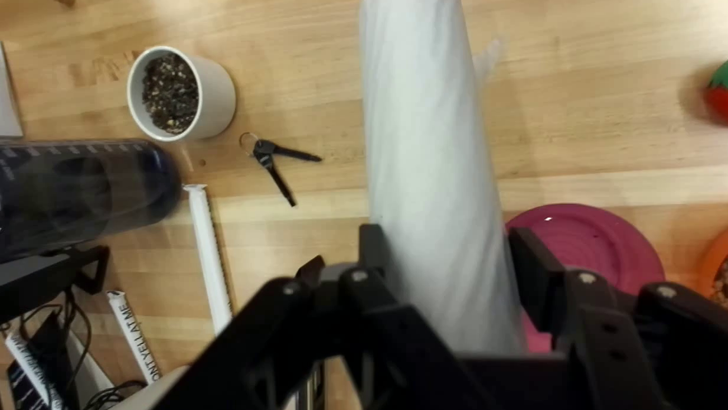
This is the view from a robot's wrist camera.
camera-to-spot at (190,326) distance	48.7 cm
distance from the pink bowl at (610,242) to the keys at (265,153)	30.3 cm
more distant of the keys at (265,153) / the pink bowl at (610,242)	The keys
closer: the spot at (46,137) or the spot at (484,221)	The spot at (484,221)
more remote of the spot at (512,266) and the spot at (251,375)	The spot at (512,266)
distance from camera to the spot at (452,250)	14.3 cm
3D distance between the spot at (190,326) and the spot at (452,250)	42.8 cm
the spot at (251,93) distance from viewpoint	41.0 cm
